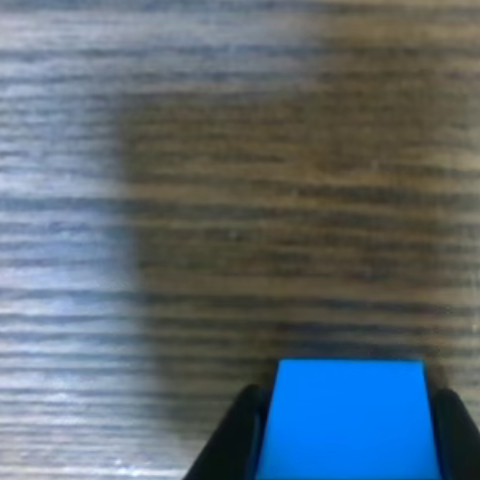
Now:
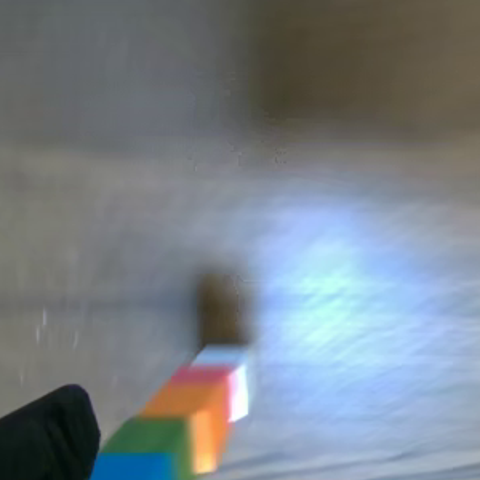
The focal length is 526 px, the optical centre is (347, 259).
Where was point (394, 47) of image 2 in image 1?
out of view
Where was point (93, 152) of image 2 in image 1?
out of view
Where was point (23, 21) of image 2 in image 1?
out of view
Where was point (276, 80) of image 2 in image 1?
out of view
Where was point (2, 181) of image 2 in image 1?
out of view
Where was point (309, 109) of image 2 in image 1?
out of view
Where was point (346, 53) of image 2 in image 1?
out of view
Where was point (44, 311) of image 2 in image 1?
out of view
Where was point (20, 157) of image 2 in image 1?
out of view
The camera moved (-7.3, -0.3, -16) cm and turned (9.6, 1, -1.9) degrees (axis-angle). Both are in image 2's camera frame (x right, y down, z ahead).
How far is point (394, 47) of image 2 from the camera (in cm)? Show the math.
Match in image 1: out of view, so can't triangulate
Depth by eye ~ 22.1 cm
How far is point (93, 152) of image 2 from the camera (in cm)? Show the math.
Match in image 1: out of view, so can't triangulate
Depth by eye ~ 23.2 cm
